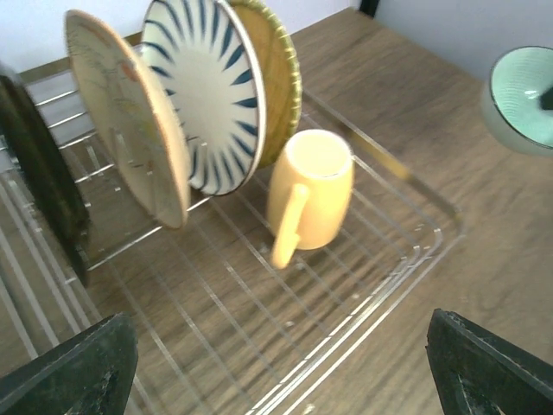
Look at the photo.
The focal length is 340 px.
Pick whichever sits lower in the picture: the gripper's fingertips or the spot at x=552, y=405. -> The spot at x=552, y=405
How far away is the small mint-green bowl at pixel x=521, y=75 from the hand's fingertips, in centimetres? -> ~37.5 cm
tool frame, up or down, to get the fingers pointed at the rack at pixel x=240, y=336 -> Down
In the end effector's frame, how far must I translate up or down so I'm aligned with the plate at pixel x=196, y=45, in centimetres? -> 7.9 cm up
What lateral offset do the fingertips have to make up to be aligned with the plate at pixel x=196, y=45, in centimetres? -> 8.0 cm left
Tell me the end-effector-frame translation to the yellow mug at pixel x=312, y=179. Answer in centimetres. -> 2.5 cm right, 2.0 cm down and 18.6 cm forward
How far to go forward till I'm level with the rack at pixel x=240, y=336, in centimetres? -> ~17.2 cm
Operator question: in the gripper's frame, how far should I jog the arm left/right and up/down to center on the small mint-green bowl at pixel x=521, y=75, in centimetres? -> 23.8 cm right and 5.3 cm up
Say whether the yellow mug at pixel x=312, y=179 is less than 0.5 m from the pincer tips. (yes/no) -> Yes
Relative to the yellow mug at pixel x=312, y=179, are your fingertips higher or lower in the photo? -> Lower
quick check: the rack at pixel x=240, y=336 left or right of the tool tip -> Left
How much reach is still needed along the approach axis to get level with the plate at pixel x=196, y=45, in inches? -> ~11.2 in
